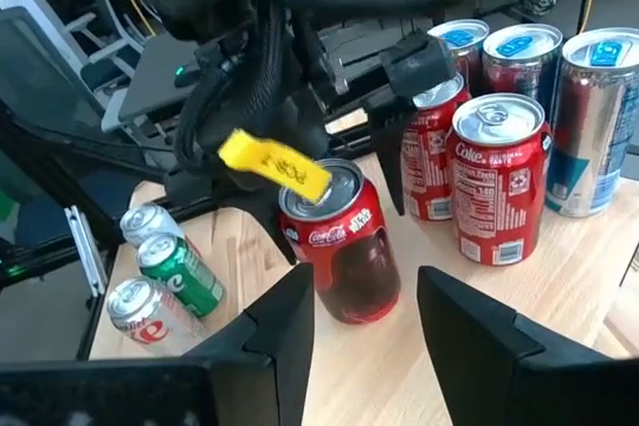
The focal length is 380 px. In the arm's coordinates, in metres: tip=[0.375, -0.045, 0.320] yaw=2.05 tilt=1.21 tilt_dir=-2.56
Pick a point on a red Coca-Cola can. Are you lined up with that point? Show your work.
Red Coca-Cola can: pixel (350, 247)
Going straight down, the gripper lands: below the image
Gap right in the image: about -0.027 m
Gap up in the image: about 0.091 m
Image right, in the arm's axes = (cos(yaw), sin(yaw)) = (cos(2.05), sin(2.05)) = (-0.461, 0.887)
Image up, in the arm's axes = (-sin(yaw), cos(yaw)) = (-0.887, -0.461)
Move = gap right * image right + gap up * image up = -0.027 * (-0.461, 0.887) + 0.091 * (-0.887, -0.461) = (-0.068, -0.066) m
Goal = tip + move = (0.375, -0.045) + (-0.068, -0.066) = (0.307, -0.111) m
Distance to move = sqrt((-0.068)^2 + (-0.066)^2) = 0.095 m
Lined up (within 0.02 m)? 0.095 >= 0.02, so no
